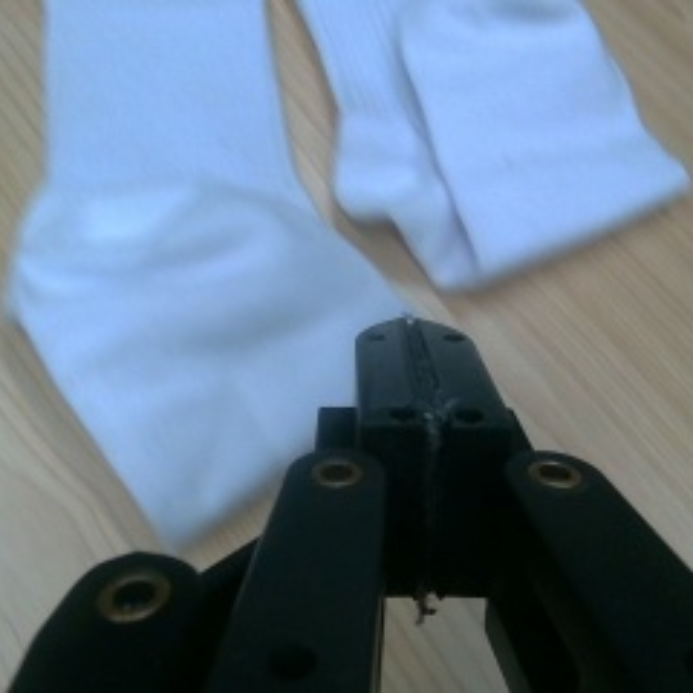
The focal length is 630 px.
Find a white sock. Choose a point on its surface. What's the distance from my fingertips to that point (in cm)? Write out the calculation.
Where the fingertips would meet: at (395, 382), depth ≈ 11.2 cm
White sock: at (391, 189), depth ≈ 18.4 cm
Ahead = object depth - fingertip depth = 18.4 - 11.2 = 7.2 cm
Right of the fingertips ≈ 0.5 cm
Down from the fingertips ≈ -5.2 cm
Distance = √(ahead² + right² + down²) = √(7.2² + 0.5² + (-5.2)²) = 8.9 cm
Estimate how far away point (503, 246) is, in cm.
17.3
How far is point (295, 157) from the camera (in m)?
0.20
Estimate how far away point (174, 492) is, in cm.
14.8
